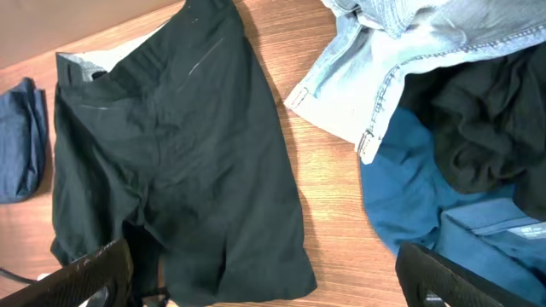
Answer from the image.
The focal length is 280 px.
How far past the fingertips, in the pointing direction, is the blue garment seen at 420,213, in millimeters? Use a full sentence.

Moving straight along its axis, the tool tip reaches the level of the blue garment seen at 420,213 after 203 millimeters.

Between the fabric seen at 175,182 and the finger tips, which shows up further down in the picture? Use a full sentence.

The finger tips are further down in the picture.

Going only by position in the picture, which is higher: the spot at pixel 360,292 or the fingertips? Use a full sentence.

The fingertips are higher in the picture.

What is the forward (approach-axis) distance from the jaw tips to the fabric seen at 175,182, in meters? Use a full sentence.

Ignoring sideways offset, the fabric seen at 175,182 is ahead of the fingertips along the approach axis by 0.34 meters.

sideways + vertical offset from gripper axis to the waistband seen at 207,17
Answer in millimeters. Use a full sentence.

Aligning the claw with the waistband seen at 207,17 in the gripper frame takes 103 millimeters left and 85 millimeters up.

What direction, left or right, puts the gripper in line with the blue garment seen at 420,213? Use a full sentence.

For alignment with the blue garment seen at 420,213, the direction of travel is right.

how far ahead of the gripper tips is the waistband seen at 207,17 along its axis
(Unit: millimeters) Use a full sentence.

Projected onto the approach axis, the distance from the fingertips to the waistband seen at 207,17 comes to 416 millimeters.

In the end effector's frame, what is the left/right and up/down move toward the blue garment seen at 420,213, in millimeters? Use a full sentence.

To line the gripper up with the blue garment seen at 420,213 in its own frame, it should move 180 millimeters right and 135 millimeters down.

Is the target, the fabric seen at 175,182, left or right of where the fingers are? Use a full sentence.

To grasp the fabric seen at 175,182, the jaws have to slide left.

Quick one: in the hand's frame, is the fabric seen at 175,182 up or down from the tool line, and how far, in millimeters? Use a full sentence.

The up/down move of the end effector in its own frame that lines it up with the fabric seen at 175,182 is 177 millimeters down.

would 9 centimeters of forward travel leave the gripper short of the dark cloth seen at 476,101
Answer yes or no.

yes

